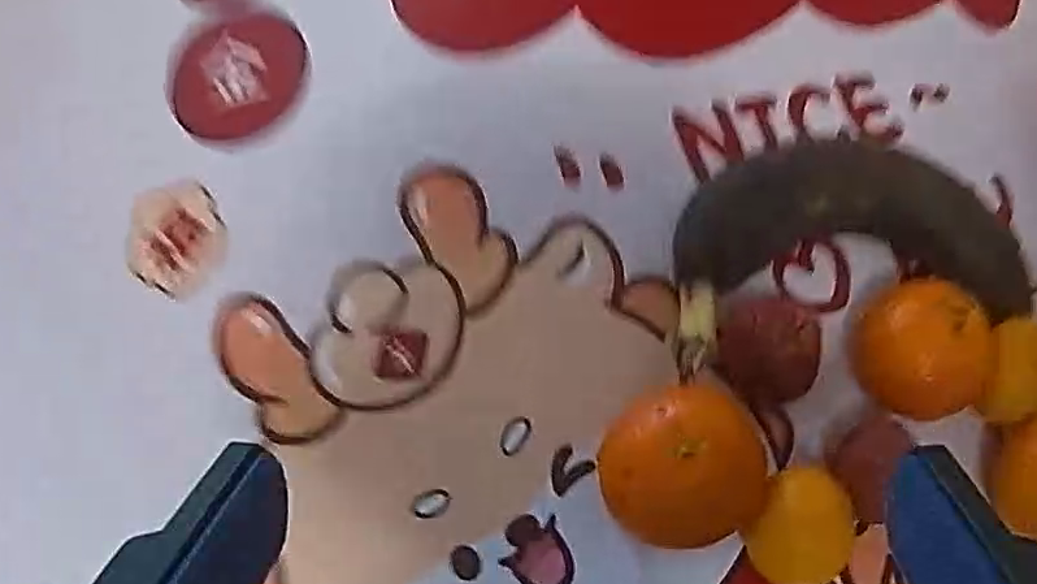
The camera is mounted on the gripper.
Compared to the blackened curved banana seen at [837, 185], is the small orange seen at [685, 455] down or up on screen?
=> down
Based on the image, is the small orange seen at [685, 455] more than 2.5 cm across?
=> yes
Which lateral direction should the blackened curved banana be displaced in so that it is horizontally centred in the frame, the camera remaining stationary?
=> left
